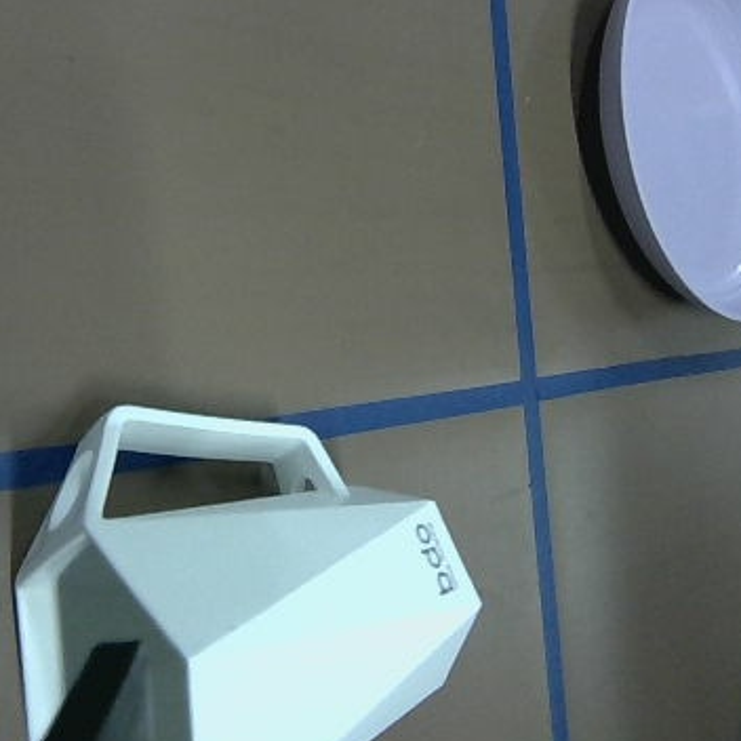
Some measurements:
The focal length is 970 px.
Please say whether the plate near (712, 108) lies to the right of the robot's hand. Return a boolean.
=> true
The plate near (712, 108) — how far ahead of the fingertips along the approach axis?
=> Close to 362 mm.
